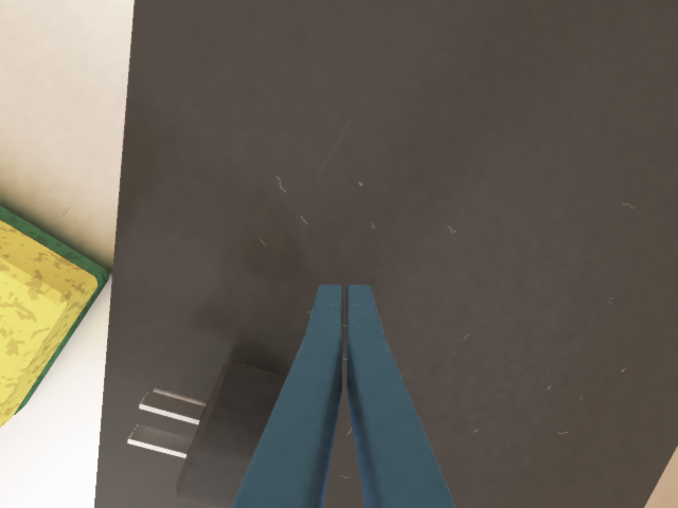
The side offset from the fingertips to the plug at (216, 433) works out to 34 millimeters left.
Looking down the gripper's axis, the fingertips are behind pixel (236, 261) by 18 millimeters.
For a straight-on approach to pixel (236, 261), shift the end effector 37 millimeters left and 8 millimeters up.
The arm brings its fingertips to pixel (54, 159) by translating the gripper 91 millimeters left, 41 millimeters up and 24 millimeters forward.
Projected onto the approach axis, the distance from the fingertips to pixel (590, 152) comes to 37 millimeters.
The side offset from the fingertips to pixel (590, 152) works out to 82 millimeters right.
